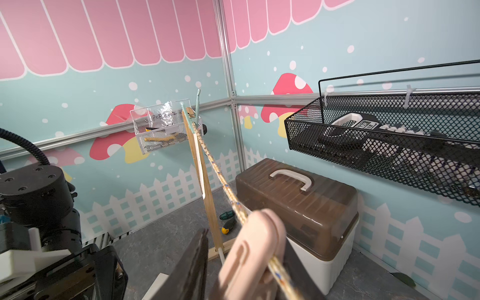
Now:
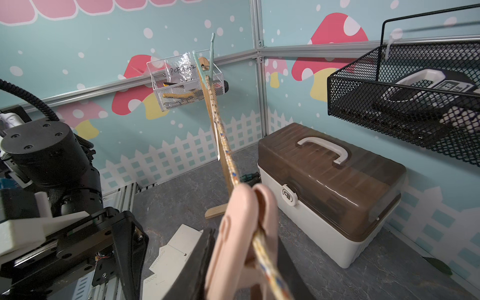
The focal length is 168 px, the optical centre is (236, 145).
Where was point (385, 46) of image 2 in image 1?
[323, 97]
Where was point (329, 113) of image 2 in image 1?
[290, 148]
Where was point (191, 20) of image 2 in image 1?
[172, 76]
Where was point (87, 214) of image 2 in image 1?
[69, 252]
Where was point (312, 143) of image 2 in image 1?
[282, 175]
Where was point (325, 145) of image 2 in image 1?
[292, 175]
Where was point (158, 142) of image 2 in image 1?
[136, 186]
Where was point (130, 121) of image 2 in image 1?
[108, 166]
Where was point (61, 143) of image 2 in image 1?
[53, 184]
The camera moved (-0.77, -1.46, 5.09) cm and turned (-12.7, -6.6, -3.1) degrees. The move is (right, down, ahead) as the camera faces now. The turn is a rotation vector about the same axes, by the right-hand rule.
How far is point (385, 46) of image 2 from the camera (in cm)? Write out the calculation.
Same point in image 1: (323, 97)
Lens distortion: small, but non-square pixels can throw off triangulation
Depth ≈ 34.7 cm
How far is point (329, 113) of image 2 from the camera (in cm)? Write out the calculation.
Same point in image 1: (290, 148)
Lens distortion: small
Corrected for the turn = (290, 148) rotated by (12.7, 6.6, 3.1) degrees = (314, 113)
Shift in x = 314 - 329 = -15 px
Pixels from centre = 314 - 236 = 78 px
Depth = (focal length · move right - pixels from centre · move ahead) / shift = (168 · (-0.77) - 78 · 5.09) / (-15) = (-129.36 - 397.02) / (-15) = -526.38 / (-15) = 35.1 cm
